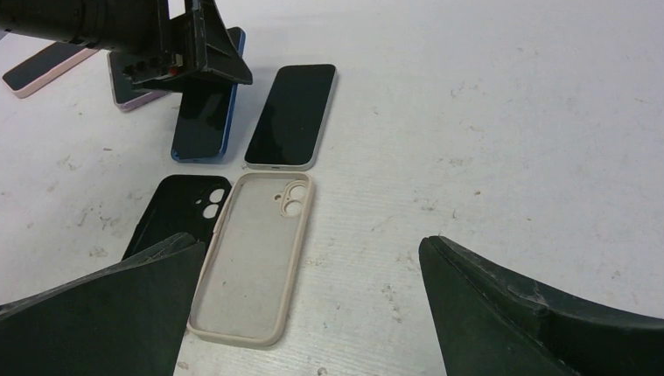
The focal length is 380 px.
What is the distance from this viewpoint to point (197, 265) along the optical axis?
14.5cm

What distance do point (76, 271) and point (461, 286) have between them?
0.35 m

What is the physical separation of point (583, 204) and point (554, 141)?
6.6cm

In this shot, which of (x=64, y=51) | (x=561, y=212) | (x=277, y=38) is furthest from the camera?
(x=64, y=51)

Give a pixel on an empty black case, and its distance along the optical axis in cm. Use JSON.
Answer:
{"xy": [180, 208], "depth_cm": 34.9}

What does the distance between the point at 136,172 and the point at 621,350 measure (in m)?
0.42

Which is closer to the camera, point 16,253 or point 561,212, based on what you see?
point 561,212

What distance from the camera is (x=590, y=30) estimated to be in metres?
0.41

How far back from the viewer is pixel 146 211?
0.35 metres

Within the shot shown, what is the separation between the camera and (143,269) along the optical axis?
3.89 inches

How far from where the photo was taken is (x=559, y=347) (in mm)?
67

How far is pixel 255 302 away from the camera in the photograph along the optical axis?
28.5 cm

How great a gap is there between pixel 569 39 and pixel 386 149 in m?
0.24

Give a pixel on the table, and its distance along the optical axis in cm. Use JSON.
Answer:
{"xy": [473, 160], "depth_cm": 33.7}

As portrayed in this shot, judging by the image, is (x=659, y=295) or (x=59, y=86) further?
(x=59, y=86)

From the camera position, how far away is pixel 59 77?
535 mm

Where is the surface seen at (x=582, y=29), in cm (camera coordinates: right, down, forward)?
(26.7, -17.0, 41.6)

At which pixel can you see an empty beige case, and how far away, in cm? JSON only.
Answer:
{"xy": [255, 256], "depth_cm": 30.8}

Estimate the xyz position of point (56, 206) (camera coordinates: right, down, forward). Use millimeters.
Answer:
(-289, 20, 383)

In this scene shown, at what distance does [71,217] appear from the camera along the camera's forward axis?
371mm
